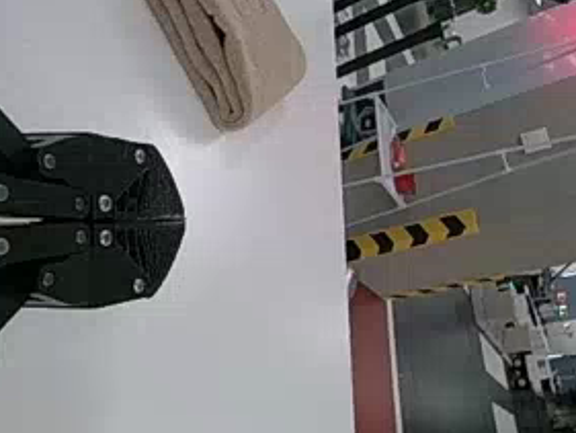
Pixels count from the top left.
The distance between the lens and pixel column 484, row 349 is 21.2 feet.
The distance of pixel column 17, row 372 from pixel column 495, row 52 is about 9.1 feet.
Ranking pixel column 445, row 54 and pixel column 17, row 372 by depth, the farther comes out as pixel column 445, row 54.
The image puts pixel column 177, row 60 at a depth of 1.3 feet.
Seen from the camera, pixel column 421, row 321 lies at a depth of 12.5 feet.
